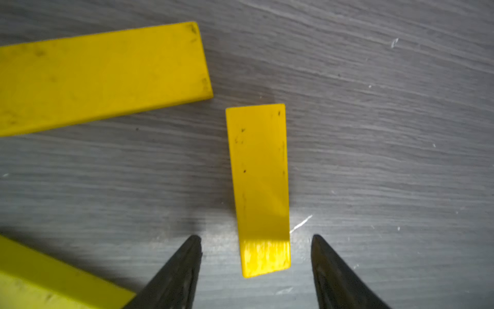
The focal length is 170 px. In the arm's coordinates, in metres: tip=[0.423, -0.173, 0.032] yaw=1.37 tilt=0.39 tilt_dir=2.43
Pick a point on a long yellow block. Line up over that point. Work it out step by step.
Long yellow block: pixel (50, 290)
Going straight down, the gripper lands at: (251, 246)
Offset right in the image ≈ -0.098 m
Offset up in the image ≈ -0.011 m
Image right, in the arm's axes = (cos(yaw), sin(yaw)) = (cos(1.37), sin(1.37)) = (0.199, 0.980)
Image up, in the arm's axes = (-sin(yaw), cos(yaw)) = (-0.980, 0.199)
Move = offset right * image right + offset up * image up = -0.098 * (0.199, 0.980) + (-0.011) * (-0.980, 0.199) = (-0.009, -0.098) m
Target = tip + move = (0.423, -0.173) + (-0.009, -0.098) = (0.414, -0.271) m
Distance to move = sqrt((-0.009)^2 + (-0.098)^2) = 0.098 m
Lined up before the move (within 0.02 m)? 0.098 >= 0.02, so no
